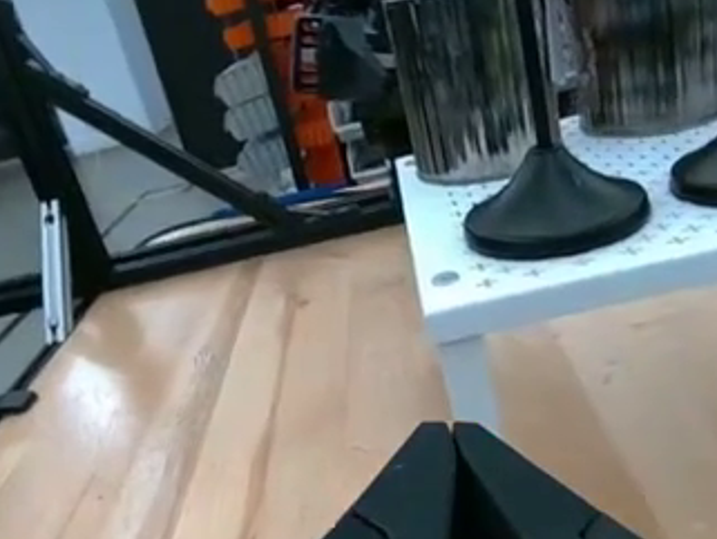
[request] Give me the range from the camera to the black bases at pixel x=555, y=204. [mm] Answer in JSON.
[reply] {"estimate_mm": 254}
[request] Checking: how far is the point at x=70, y=48 from my camera right now, in mm? Answer in JSON.
[reply] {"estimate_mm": 4889}
[request] Please report the distance between the lens and the point at x=434, y=119. [mm] Answer in JSON.
[reply] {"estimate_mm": 354}
[request] If I'm looking through this camera, how far away is the point at x=360, y=285, in mm? Answer in JSON.
[reply] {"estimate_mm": 636}
[request] Can you tell how far the point at x=490, y=502 is from the camera, in mm? Answer in JSON.
[reply] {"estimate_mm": 77}
[request] What's farther from the viewpoint: the point at x=356, y=341 or the point at x=186, y=7? Answer in JSON.
[reply] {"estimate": "point at x=186, y=7"}
